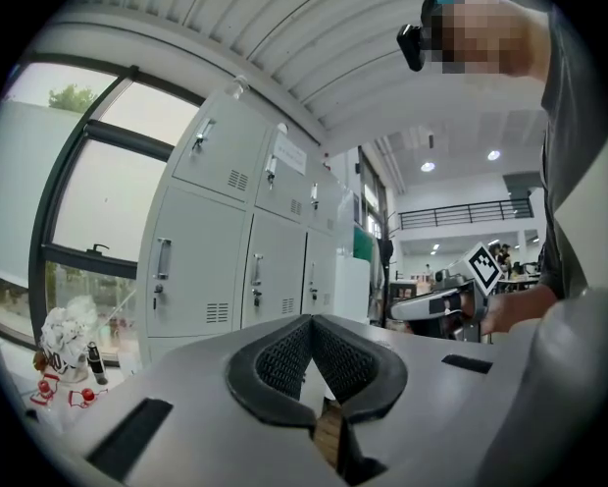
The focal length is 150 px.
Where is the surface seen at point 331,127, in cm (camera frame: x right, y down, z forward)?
(34.5, -147.8, 158.5)

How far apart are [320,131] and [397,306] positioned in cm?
199.9

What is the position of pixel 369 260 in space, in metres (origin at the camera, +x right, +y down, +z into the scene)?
(0.741, 0.196, 1.599)

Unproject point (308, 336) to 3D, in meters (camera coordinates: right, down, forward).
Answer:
(0.003, 0.067, 0.097)

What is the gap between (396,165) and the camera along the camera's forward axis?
169.57 inches

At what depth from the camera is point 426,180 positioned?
4.523m

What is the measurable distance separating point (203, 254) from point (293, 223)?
397 millimetres

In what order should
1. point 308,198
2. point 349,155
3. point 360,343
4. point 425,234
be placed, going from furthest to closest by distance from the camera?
point 425,234
point 349,155
point 308,198
point 360,343

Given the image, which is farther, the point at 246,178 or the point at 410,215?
the point at 410,215

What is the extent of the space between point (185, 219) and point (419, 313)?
1.854ft

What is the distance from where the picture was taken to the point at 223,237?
17.65 inches

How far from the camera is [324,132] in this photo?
1603 millimetres

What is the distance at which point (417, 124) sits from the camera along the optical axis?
1.015m

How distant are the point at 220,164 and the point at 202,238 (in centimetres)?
26.0

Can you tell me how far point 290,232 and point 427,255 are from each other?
6.392 metres

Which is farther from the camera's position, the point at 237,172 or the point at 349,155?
the point at 349,155

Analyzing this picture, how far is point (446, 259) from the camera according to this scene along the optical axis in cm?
422.8

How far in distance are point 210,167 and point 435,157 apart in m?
6.100

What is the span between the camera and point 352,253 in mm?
1271

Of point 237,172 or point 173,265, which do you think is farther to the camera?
point 237,172

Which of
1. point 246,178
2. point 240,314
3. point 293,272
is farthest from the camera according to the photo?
point 293,272

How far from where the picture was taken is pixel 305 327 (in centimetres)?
9.7

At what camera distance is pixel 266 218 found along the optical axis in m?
0.572
